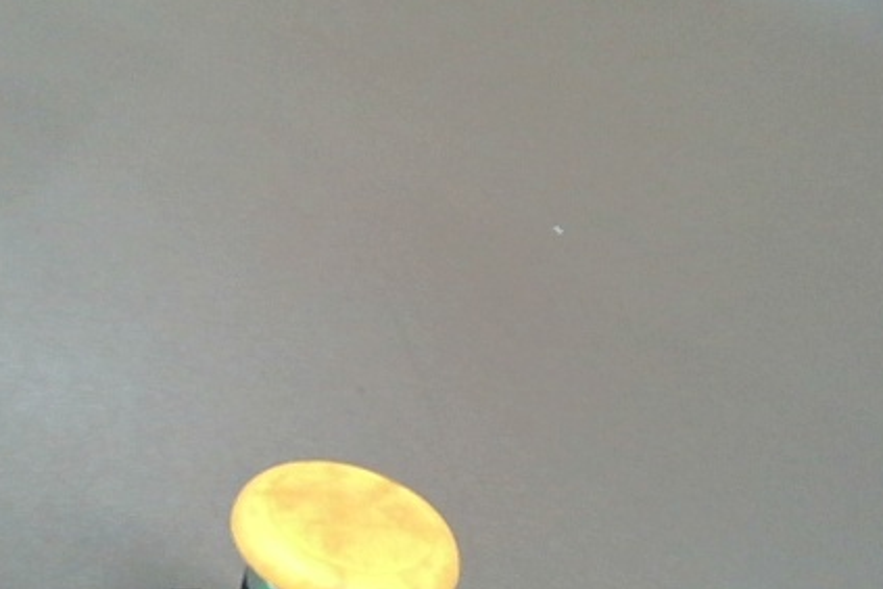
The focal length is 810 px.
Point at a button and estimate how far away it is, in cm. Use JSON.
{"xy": [343, 567], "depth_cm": 12.0}
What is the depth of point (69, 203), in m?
0.351
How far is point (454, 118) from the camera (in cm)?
36.6
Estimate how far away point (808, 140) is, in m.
0.350
